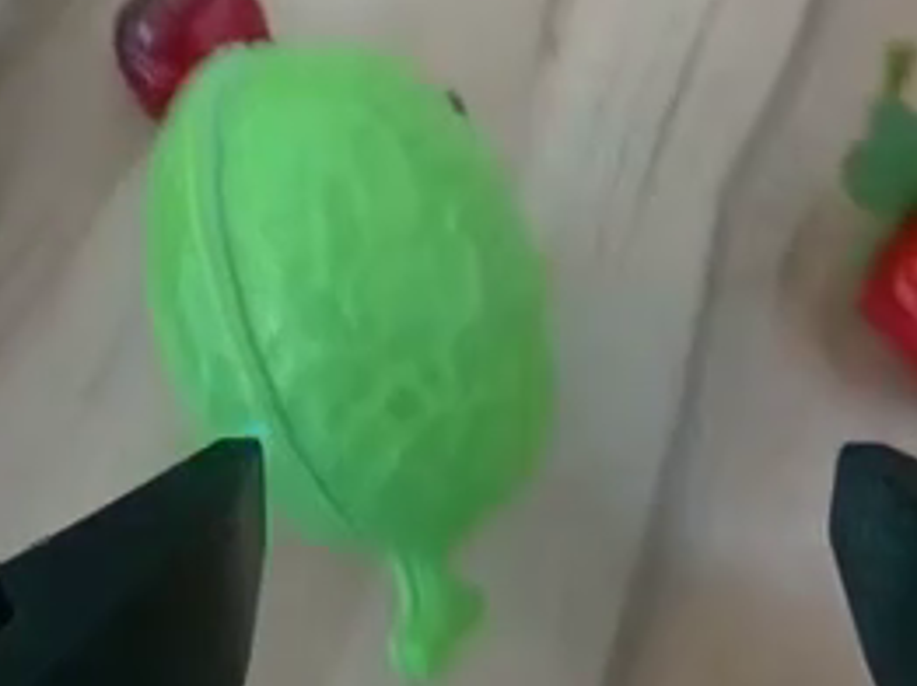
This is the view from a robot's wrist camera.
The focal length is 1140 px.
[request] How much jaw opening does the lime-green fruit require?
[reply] 5 cm
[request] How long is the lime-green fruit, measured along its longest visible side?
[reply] 7 cm
